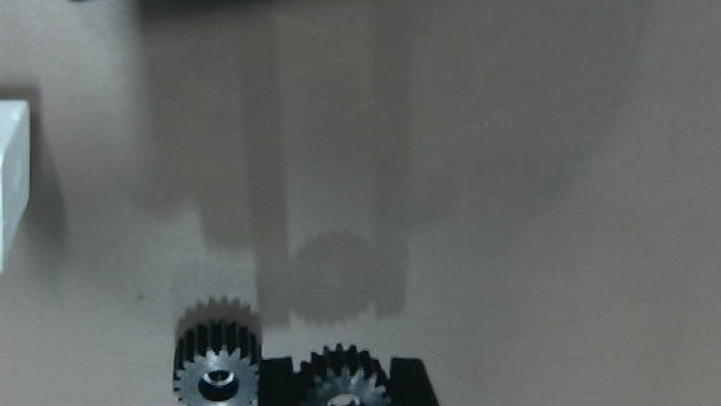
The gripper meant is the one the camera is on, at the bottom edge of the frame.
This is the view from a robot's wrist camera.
Q: In the wrist camera image, what side-to-side and up-down translation aligns the tool tip with the small toothed gear at column 218, row 353? (Unit: centimeters) Count right and up as positive.
A: -2.8, 1.2
Q: Checking: how far is the small toothed gear at column 218, row 353 from my camera right now? (Unit: centimeters)
A: 15.8
